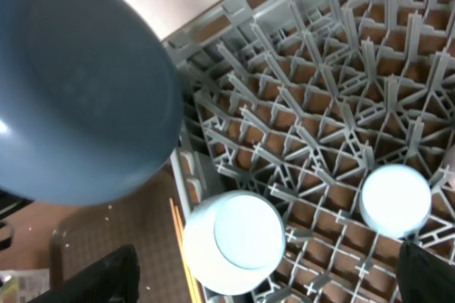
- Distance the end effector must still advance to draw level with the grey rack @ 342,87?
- 13.0 inches
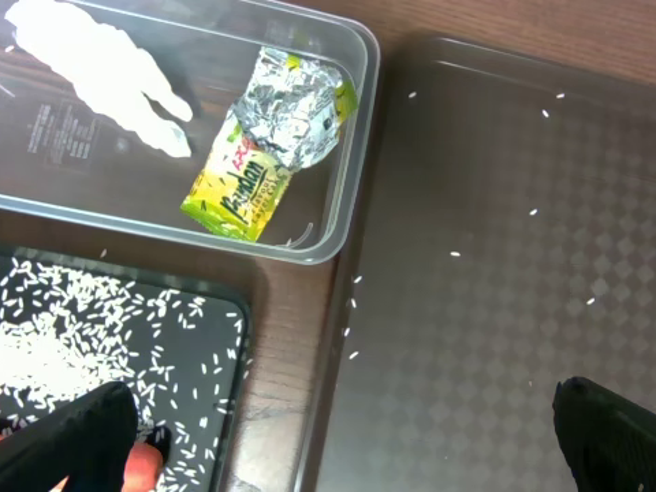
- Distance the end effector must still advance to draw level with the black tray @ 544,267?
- 8.3 inches
